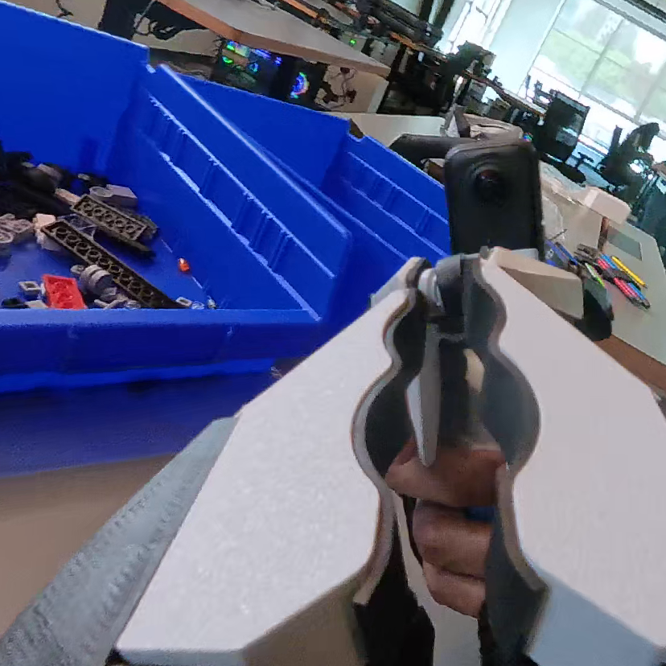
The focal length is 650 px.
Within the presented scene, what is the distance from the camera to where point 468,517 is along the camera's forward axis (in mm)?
229

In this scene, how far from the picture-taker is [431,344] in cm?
19.6

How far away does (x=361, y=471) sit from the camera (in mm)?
84

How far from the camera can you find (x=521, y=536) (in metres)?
0.072

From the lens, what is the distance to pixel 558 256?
99.1 cm

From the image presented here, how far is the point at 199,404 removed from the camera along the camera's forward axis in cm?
36.9

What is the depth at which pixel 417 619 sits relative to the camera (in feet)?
0.905

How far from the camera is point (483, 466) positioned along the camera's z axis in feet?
0.723

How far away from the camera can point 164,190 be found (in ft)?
1.658
